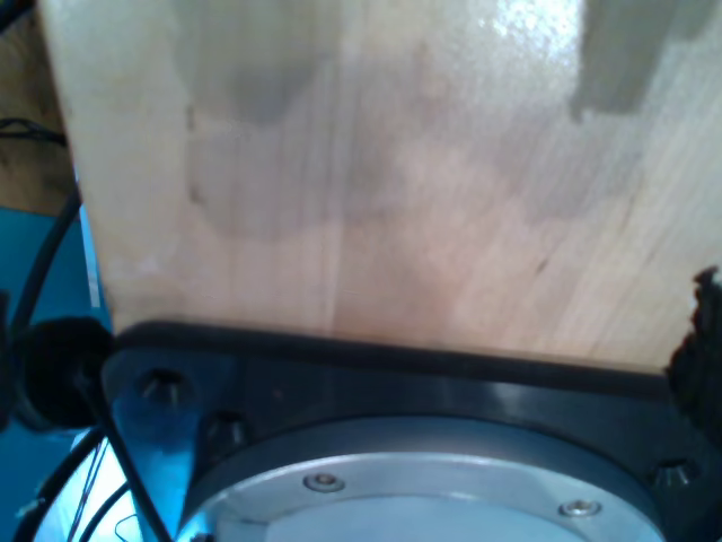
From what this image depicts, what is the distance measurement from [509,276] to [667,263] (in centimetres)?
2.7

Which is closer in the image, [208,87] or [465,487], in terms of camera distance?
[208,87]

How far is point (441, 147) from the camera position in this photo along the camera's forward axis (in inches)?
4.19

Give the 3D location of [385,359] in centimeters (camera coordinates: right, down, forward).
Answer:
(0.5, 1.7, 13.8)

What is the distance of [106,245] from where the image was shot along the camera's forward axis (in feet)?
0.407

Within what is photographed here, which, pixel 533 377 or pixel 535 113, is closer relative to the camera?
pixel 535 113

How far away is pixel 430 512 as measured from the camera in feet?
0.452

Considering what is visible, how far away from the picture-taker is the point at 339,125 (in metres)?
0.105

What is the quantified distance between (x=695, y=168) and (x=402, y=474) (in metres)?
0.077

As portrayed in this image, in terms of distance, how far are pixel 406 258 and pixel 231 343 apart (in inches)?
1.59

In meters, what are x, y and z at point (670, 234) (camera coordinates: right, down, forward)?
(0.052, -0.007, 0.116)

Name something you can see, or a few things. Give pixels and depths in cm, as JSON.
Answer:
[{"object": "black mount", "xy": [395, 378], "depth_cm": 13.8}]

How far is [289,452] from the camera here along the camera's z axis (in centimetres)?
13.8

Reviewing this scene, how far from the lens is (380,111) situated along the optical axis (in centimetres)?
10.3

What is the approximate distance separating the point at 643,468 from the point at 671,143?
0.272ft

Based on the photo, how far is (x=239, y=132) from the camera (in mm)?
107

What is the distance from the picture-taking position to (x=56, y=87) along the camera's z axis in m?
0.104

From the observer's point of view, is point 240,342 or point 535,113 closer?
point 535,113
